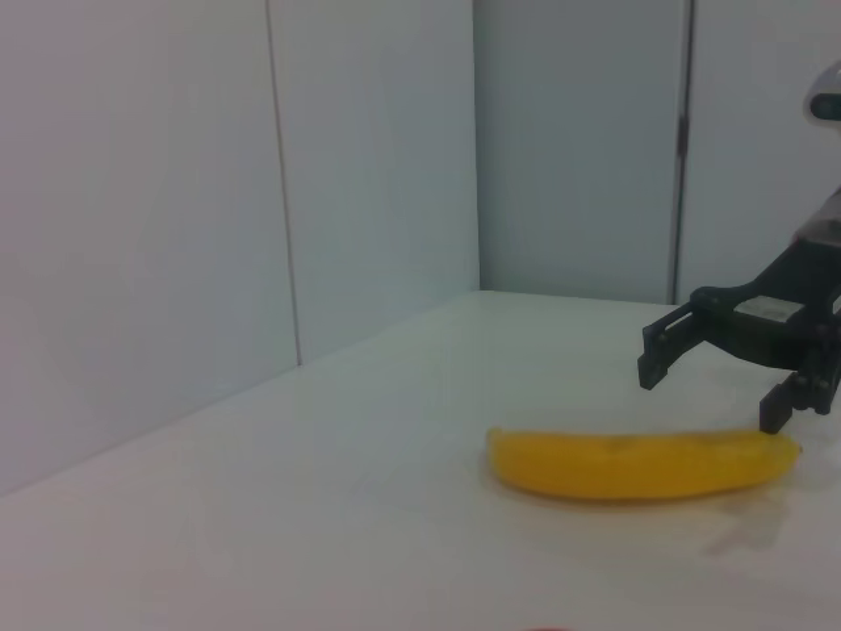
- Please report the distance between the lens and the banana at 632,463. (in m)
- about 0.460 metres
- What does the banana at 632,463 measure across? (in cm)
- about 3.8 centimetres
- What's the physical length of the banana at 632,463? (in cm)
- about 18.1 centimetres
